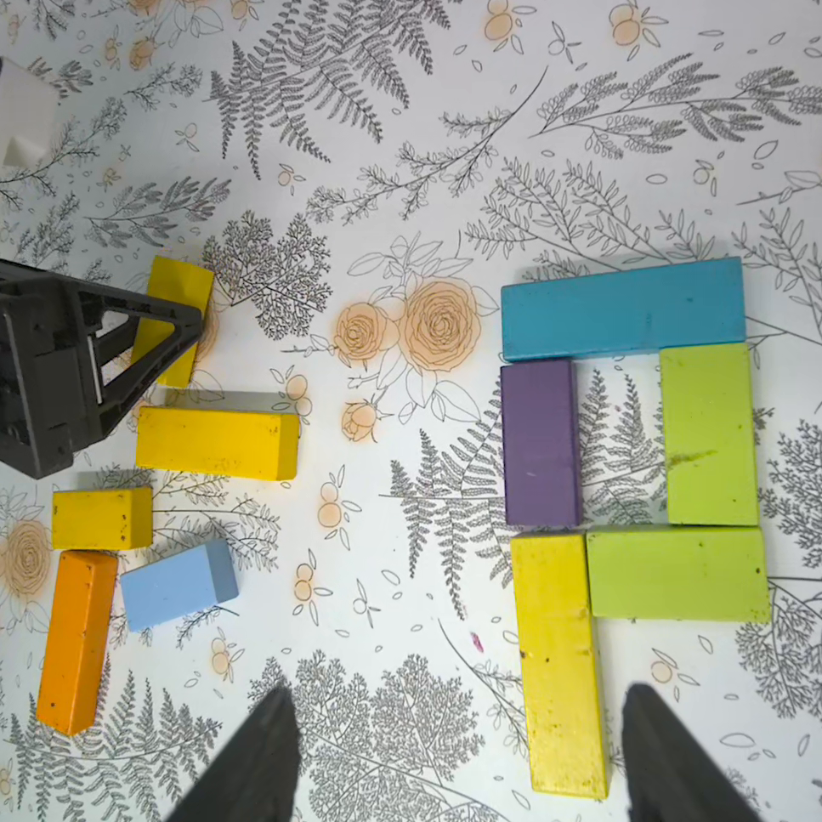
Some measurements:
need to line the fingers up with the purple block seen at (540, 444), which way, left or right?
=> right
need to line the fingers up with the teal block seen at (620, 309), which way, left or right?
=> right
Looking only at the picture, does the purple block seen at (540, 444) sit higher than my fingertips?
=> Yes.
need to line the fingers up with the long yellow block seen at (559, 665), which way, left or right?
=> right
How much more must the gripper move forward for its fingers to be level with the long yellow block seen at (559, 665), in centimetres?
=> 9.0
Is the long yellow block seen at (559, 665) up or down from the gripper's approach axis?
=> down
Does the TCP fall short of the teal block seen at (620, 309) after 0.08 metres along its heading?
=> Yes.
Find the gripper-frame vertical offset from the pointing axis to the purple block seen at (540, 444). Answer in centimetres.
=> down: 3.1
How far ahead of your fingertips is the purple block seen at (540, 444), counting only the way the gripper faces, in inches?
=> 5.2
